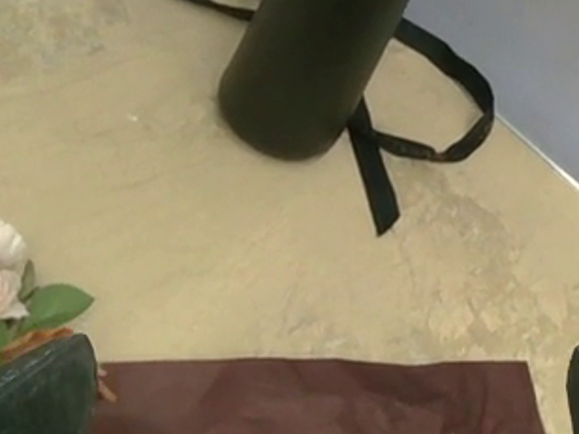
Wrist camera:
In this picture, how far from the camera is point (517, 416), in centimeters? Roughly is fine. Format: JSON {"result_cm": 53}
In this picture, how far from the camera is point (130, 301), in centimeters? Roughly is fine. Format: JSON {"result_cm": 49}
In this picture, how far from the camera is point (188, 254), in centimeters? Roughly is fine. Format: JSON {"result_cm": 52}
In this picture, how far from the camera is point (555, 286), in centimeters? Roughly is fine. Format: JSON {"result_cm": 63}
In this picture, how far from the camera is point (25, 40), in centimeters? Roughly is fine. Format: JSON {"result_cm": 58}
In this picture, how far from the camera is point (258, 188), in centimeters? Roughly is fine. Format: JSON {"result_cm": 58}
